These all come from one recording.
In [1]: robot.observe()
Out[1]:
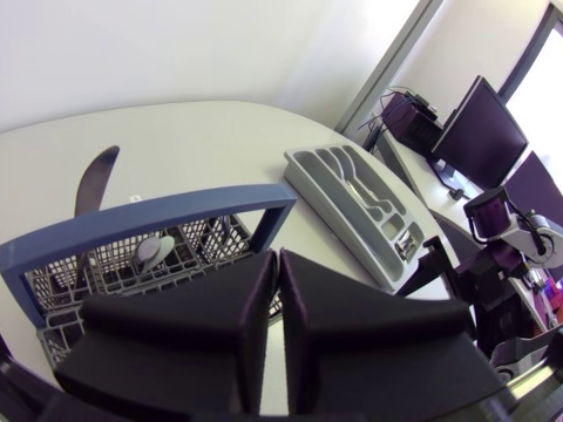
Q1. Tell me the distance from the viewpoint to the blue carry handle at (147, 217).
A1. 0.123 metres.

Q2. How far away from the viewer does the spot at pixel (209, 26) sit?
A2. Somewhere near 0.495 metres.

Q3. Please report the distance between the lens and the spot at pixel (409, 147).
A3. The spot at pixel (409, 147) sits about 1.255 metres away.

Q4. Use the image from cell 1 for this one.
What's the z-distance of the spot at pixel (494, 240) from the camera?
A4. It's 0.274 metres away.

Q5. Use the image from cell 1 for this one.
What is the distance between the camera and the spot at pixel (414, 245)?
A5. About 0.636 metres from the camera.

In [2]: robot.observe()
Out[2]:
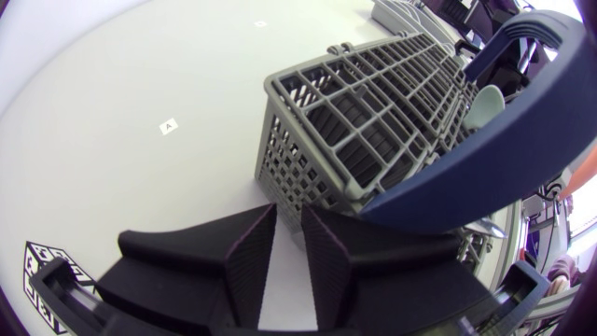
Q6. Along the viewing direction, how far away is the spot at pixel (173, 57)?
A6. 0.237 metres, roughly.

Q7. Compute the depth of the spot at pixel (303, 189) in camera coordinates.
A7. Roughly 0.116 metres.

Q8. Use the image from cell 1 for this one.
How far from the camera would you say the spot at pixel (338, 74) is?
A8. It's 1.042 metres away.

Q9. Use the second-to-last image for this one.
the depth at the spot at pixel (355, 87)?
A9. Maybe 1.244 metres.

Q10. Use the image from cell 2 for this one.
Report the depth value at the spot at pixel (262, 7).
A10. Around 0.341 metres.

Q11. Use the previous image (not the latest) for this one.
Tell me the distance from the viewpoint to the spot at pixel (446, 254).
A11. Close to 0.294 metres.

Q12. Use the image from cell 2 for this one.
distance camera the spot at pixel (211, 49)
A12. Its depth is about 0.256 metres.

